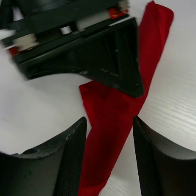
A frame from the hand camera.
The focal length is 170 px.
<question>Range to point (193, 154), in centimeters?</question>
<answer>6.5 centimeters</answer>
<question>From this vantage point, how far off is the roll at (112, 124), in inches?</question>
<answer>7.4 inches</answer>
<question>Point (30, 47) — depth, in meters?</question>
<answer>0.115 meters</answer>
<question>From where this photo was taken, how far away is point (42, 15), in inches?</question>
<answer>4.2 inches</answer>
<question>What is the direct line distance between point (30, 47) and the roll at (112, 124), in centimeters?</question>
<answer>11.4 centimeters</answer>
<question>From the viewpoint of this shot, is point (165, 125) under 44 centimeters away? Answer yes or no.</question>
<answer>Yes</answer>
